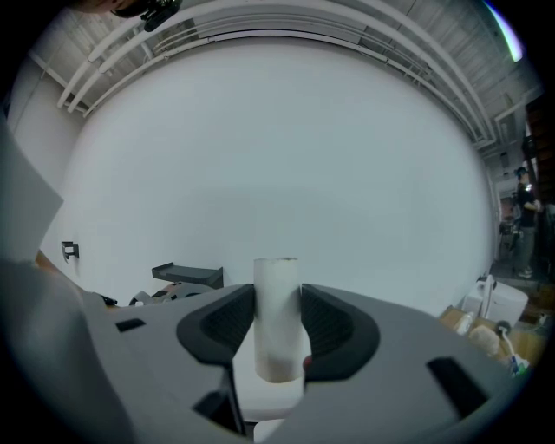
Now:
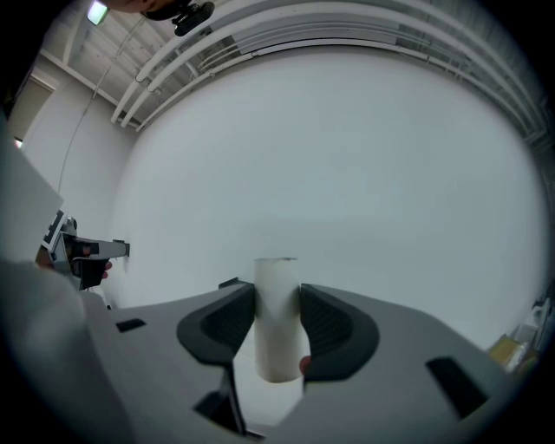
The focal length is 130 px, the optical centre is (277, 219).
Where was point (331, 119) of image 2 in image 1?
[263, 108]
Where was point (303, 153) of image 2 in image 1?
[230, 141]
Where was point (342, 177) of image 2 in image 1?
[262, 163]
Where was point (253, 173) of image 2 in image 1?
[184, 160]
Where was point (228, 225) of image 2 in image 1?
[161, 212]
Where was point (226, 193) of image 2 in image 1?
[160, 181]
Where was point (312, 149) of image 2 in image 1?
[239, 137]
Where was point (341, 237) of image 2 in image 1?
[259, 217]
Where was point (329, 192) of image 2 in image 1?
[249, 176]
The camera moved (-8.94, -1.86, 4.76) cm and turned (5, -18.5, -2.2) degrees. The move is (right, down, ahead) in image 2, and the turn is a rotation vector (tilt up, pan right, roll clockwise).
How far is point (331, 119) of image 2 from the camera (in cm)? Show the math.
Same point in image 1: (263, 108)
Lens distortion: too large to triangulate
Depth ≈ 35.3 cm
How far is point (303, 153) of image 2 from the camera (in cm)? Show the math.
Same point in image 1: (230, 141)
Lens distortion: too large to triangulate
Depth ≈ 35.7 cm
